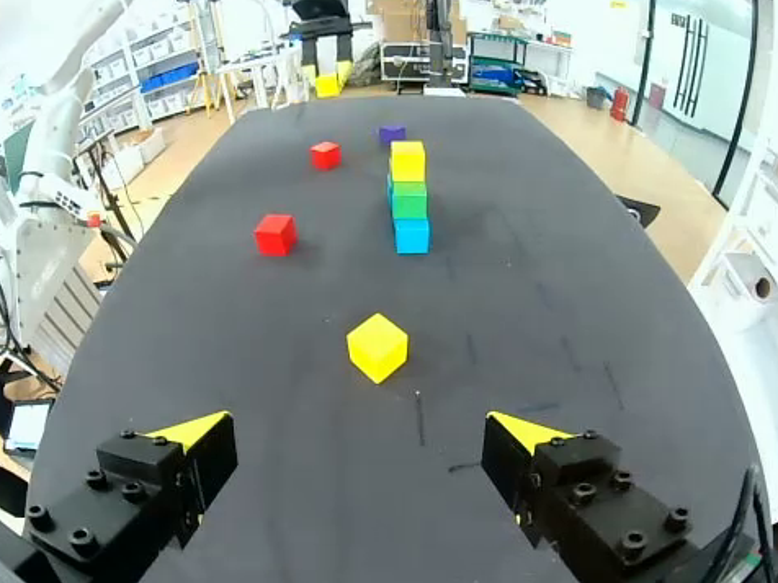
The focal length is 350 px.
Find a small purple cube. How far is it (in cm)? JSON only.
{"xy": [388, 133], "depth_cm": 49.9}
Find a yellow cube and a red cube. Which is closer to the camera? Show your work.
Yellow cube: pixel (378, 345), depth ≈ 22.4 cm
Red cube: pixel (275, 234), depth ≈ 32.0 cm
Depths: 22.4 < 32.0
Closer: yellow cube
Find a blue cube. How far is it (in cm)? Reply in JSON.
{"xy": [411, 231], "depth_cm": 31.5}
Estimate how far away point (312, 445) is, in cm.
20.9
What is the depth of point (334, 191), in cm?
41.9
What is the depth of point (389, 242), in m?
0.344
